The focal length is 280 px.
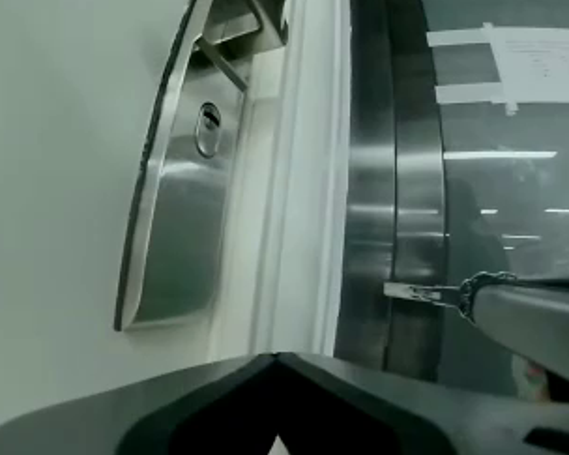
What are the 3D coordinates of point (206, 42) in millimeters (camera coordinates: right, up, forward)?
(-50, 121, 158)

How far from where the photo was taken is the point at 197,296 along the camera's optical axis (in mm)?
174

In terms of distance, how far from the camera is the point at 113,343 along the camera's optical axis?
128 mm

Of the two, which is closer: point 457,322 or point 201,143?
point 201,143

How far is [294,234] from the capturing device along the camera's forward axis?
0.778 ft

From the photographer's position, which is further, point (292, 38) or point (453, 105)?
point (453, 105)

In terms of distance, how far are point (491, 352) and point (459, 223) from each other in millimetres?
259

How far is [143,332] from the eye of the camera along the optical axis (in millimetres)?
145

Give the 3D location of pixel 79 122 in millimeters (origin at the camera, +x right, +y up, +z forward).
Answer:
(-94, 48, 107)

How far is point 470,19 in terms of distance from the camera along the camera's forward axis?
0.560 meters

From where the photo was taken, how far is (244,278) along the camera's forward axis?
0.201 meters

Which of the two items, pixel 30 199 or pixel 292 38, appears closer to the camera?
pixel 30 199

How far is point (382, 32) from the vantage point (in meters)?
0.520

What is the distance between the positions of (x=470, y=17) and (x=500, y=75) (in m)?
0.204

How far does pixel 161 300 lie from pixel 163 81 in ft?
0.426

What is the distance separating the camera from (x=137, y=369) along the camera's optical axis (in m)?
0.141

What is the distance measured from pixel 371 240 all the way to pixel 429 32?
1.946 ft
